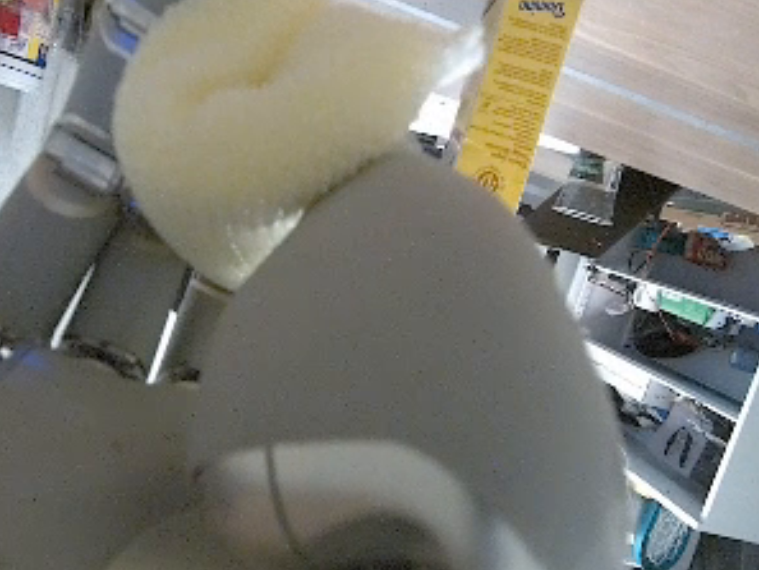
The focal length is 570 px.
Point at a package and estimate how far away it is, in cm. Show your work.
Pixel: (532, 11)
Edge pixels: (475, 79), (548, 102)
Size in the image = √((548 − 475)² + (102 − 79)²) = 77 px
Actual size ≈ 4.5 cm
Depth = focal length × actual size / size in the image = 570 × 4.5 / 77 = 33.3 cm
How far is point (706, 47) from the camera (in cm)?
35.2
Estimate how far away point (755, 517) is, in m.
1.784
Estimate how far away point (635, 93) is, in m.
0.482
